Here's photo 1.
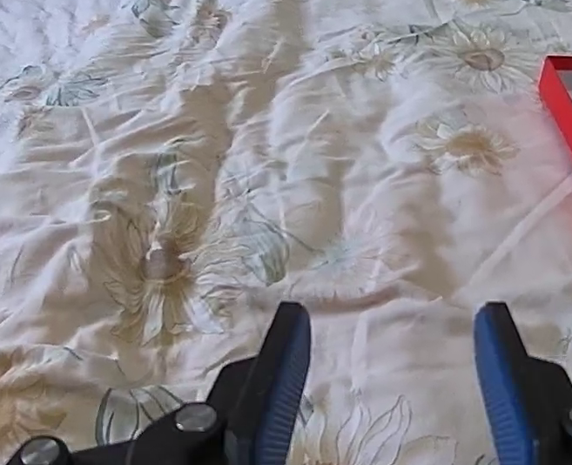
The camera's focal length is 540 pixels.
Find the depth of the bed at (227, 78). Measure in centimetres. 51.6 cm
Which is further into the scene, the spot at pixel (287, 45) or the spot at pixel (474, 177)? the spot at pixel (287, 45)
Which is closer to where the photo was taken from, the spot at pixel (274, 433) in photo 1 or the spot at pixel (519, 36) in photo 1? the spot at pixel (274, 433) in photo 1
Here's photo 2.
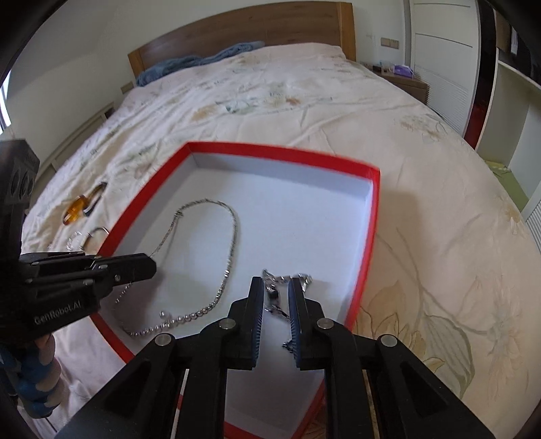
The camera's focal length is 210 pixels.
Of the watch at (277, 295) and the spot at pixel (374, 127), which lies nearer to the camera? the watch at (277, 295)
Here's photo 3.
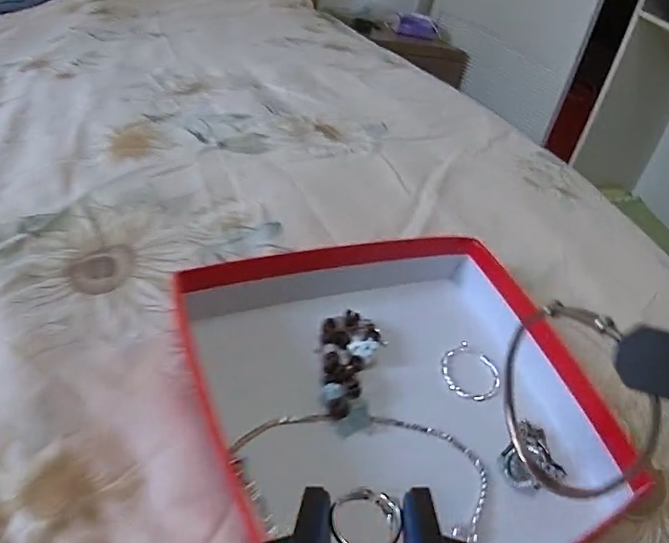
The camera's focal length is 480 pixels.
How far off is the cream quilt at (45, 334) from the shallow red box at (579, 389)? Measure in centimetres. 32.1 cm
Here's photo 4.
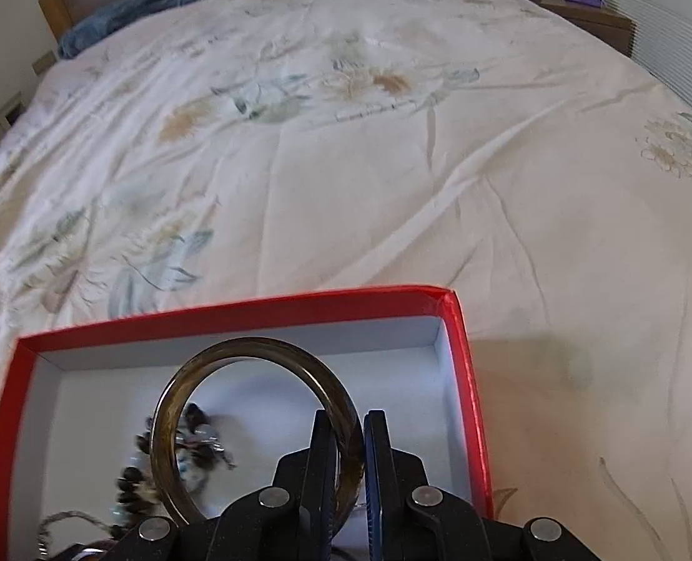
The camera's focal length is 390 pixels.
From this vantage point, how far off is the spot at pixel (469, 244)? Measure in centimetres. 16.4 cm
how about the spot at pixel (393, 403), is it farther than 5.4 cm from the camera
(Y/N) Y
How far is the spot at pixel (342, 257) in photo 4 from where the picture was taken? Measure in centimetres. 17.5 cm
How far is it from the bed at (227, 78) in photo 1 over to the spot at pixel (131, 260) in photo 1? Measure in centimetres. 22.5 cm
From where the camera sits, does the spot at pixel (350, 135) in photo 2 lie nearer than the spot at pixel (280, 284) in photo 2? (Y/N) N
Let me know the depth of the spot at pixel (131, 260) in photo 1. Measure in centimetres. 38.0 cm
